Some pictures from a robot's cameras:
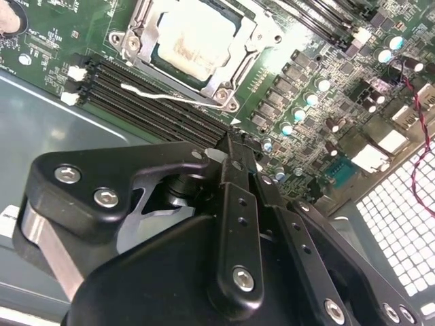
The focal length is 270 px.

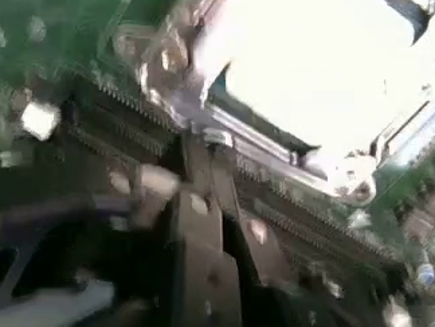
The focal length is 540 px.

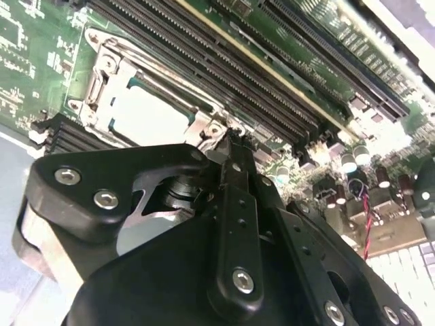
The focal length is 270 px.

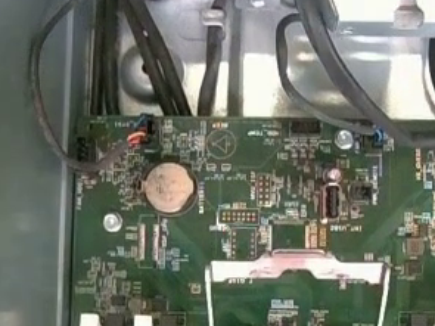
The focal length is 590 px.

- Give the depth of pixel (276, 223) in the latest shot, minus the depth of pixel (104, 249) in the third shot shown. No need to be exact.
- 17 cm.
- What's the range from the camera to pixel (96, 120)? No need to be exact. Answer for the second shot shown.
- Roughly 17 cm.
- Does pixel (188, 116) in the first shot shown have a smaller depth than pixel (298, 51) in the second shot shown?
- No.
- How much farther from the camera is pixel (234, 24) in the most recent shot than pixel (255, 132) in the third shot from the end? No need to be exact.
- 9 cm.
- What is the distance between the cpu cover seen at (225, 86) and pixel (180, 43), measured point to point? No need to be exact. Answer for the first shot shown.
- Roughly 4 cm.
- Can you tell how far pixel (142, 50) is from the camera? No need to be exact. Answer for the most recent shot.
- Roughly 26 cm.
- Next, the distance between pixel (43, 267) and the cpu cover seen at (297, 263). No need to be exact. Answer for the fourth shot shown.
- Roughly 10 cm.
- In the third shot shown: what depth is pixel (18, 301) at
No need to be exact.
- Roughly 16 cm.
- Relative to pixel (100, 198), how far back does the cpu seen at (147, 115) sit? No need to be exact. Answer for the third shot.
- Roughly 9 cm.
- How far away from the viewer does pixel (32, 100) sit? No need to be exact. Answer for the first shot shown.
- Roughly 20 cm.
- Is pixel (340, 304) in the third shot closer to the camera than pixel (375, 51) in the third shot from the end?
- Yes.
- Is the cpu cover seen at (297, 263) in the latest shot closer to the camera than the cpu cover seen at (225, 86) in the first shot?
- No.
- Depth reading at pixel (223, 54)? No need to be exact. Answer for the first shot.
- Roughly 18 cm.
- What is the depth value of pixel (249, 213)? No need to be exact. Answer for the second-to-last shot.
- Roughly 9 cm.
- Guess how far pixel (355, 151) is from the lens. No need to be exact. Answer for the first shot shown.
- Roughly 20 cm.
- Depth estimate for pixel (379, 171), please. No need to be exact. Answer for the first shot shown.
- Roughly 20 cm.
